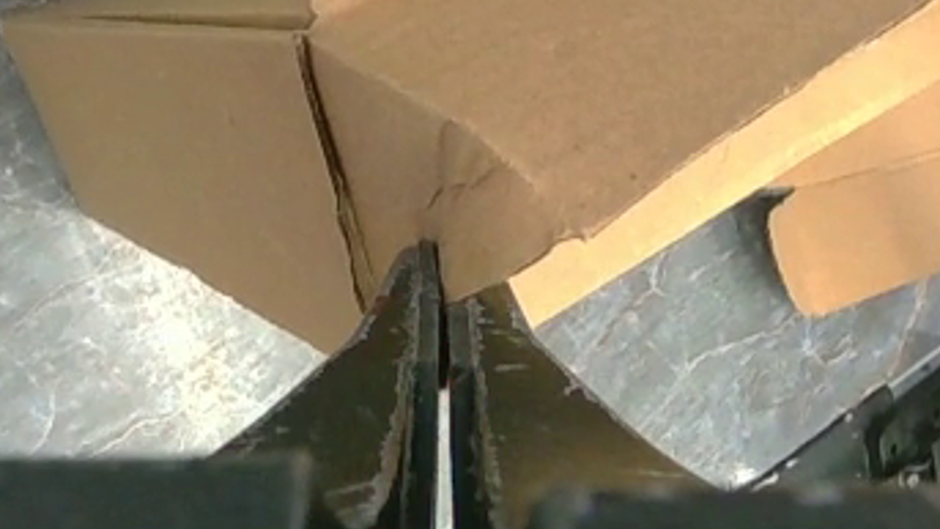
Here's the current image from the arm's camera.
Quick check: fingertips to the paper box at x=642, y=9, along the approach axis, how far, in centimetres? Approx. 3.2 centimetres.
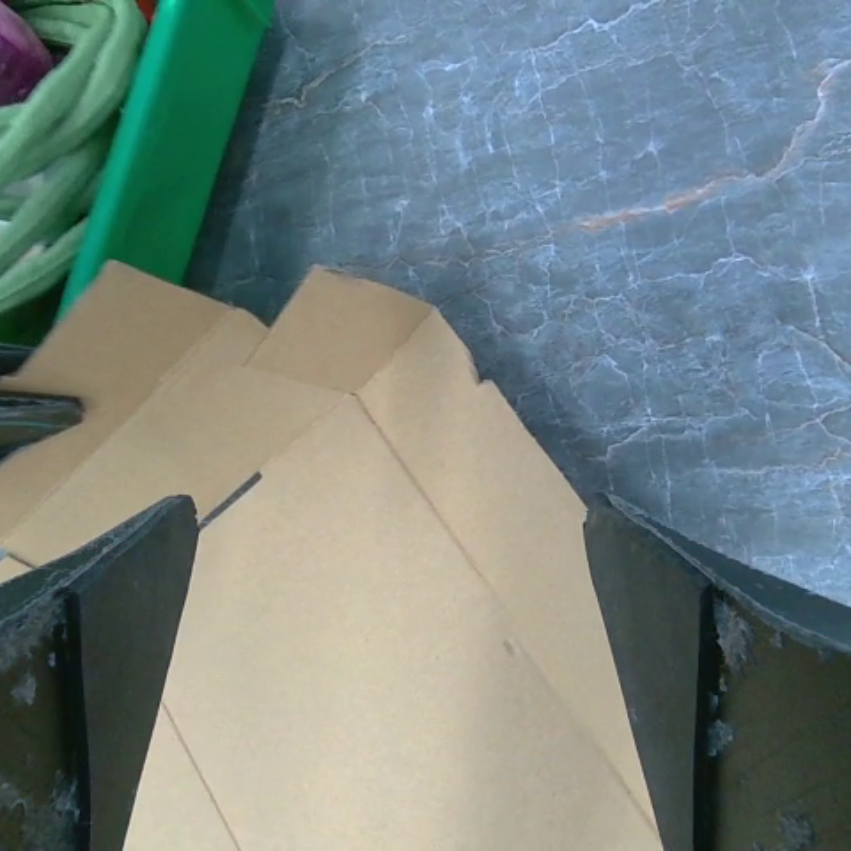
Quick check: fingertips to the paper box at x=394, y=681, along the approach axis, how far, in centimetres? Approx. 2.7 centimetres.
